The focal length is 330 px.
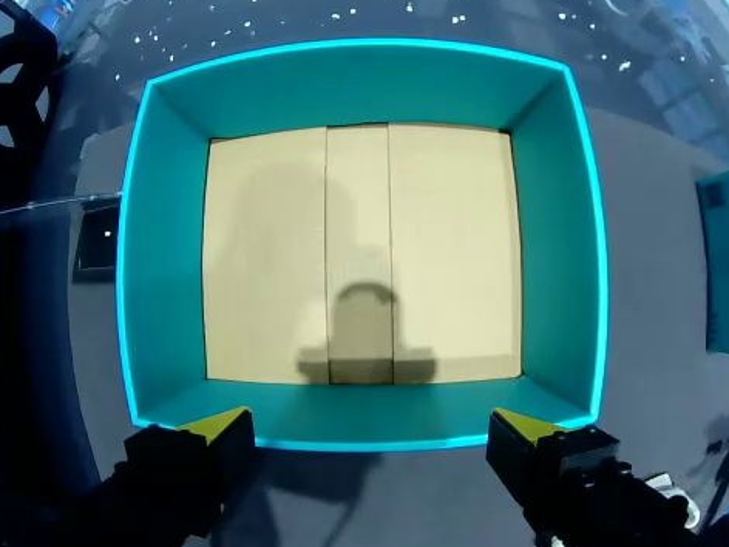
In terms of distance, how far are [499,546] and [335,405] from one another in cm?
34.4

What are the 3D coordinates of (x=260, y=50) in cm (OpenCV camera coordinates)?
(-8.8, -18.4, 21.4)

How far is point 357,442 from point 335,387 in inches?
5.12

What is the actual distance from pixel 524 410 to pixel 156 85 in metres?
0.419

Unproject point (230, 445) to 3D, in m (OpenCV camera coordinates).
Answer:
(-0.041, 0.050, 0.082)

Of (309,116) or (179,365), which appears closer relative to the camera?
(179,365)

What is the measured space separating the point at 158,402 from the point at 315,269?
8.04 inches

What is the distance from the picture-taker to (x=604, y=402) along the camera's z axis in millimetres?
319

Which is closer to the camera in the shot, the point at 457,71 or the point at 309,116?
the point at 457,71

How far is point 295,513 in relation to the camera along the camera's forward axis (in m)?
0.321

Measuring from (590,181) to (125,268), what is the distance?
14.32 inches

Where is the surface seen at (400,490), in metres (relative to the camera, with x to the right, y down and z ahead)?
(0.039, 0.253, 0.321)

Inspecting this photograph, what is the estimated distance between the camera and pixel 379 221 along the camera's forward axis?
0.335 metres

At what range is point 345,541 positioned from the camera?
317mm

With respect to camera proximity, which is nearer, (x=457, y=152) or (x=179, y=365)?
(x=179, y=365)

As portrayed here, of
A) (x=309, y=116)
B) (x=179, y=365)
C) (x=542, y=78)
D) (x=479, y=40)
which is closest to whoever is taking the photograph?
(x=542, y=78)

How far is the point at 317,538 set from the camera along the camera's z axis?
12.53 inches

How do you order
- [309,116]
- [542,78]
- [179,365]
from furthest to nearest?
[309,116], [179,365], [542,78]

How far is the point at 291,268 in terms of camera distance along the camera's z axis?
1.099 feet

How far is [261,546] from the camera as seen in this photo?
31.9 centimetres

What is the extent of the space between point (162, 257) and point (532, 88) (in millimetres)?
376

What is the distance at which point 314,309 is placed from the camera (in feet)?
1.089

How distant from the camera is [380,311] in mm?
330
